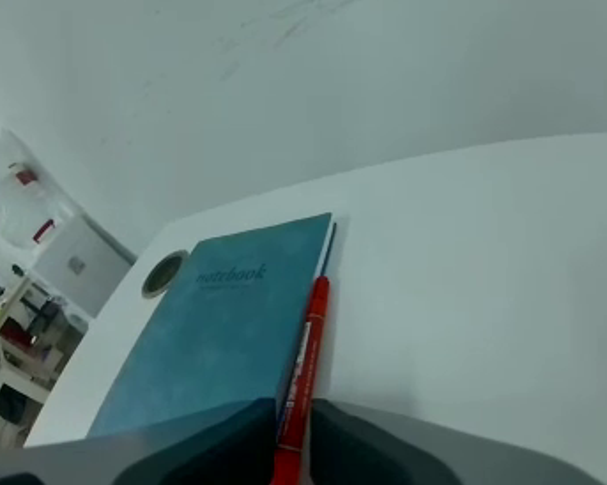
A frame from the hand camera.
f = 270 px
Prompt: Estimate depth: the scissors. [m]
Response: no scissors visible

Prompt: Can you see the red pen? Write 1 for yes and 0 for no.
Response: 1

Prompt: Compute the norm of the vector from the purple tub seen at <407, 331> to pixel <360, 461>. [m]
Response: not visible

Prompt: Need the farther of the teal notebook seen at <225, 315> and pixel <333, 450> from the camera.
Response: the teal notebook seen at <225, 315>

